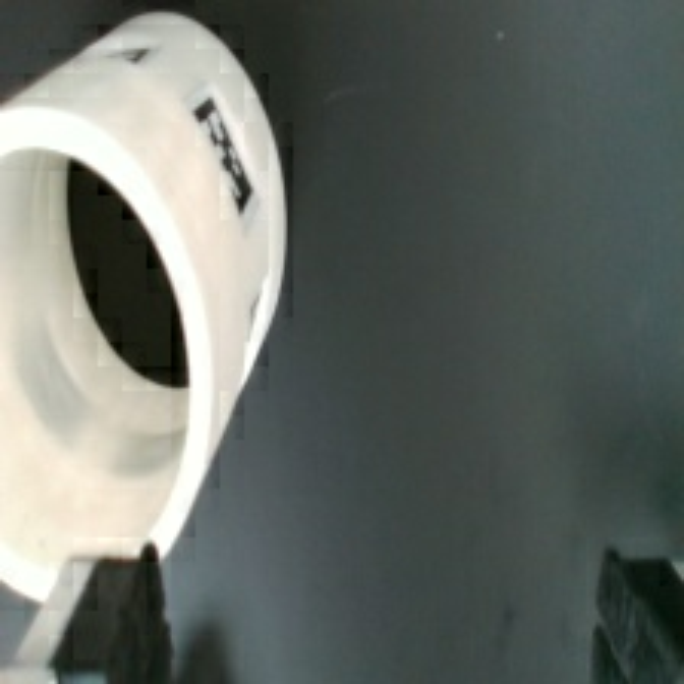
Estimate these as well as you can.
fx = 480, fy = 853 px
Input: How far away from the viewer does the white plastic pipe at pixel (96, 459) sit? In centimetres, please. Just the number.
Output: 15
